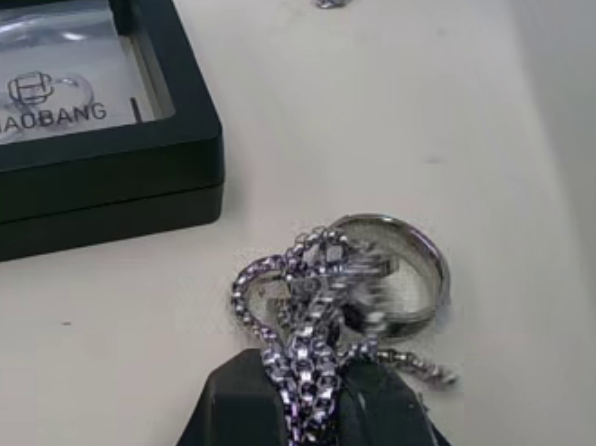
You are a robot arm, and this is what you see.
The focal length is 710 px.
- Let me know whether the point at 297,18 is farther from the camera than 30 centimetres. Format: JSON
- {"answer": false}
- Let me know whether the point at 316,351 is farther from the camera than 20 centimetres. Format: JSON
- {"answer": false}
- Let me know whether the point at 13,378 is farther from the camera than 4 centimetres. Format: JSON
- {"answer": true}
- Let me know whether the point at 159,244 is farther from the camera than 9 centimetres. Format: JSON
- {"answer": true}
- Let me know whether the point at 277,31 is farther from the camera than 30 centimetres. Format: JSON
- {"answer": false}
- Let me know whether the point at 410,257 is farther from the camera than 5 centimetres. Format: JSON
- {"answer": true}
